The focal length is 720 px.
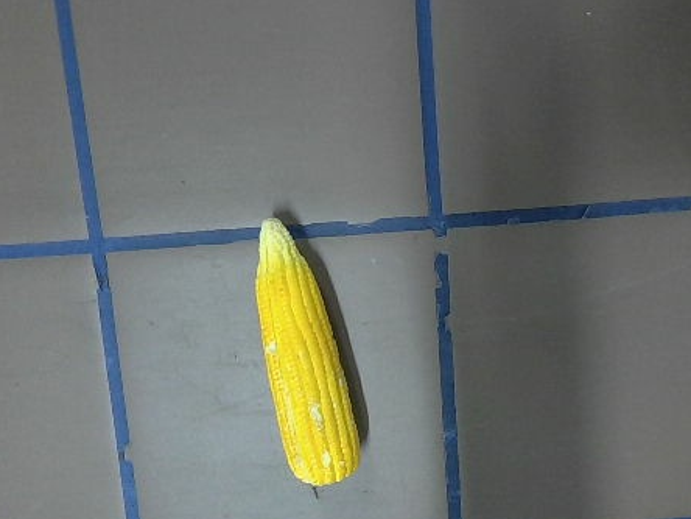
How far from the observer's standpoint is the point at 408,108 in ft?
1.616

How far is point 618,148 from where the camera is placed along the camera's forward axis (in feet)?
1.598

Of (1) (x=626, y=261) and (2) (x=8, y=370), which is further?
(2) (x=8, y=370)

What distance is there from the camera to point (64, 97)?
506mm

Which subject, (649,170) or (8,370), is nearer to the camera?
(649,170)

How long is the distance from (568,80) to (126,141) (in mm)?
304

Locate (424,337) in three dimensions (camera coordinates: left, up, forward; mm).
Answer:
(-57, -56, 513)

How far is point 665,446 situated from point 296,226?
314 mm

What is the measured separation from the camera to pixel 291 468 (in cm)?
53.2

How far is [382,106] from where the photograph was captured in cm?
49.4

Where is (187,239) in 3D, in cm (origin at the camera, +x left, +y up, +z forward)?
(11.0, 1.4, 51.4)

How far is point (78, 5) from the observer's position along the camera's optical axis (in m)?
0.497

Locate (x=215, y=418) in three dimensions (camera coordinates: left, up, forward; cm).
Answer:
(9.5, -11.7, 53.1)

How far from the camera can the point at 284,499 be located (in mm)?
536

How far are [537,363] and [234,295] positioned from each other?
223mm

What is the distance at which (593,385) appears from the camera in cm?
50.9

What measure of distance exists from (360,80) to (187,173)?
135 mm

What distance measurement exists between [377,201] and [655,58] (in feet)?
0.691

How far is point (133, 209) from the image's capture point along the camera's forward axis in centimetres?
51.3

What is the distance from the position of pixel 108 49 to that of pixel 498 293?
1.030 feet
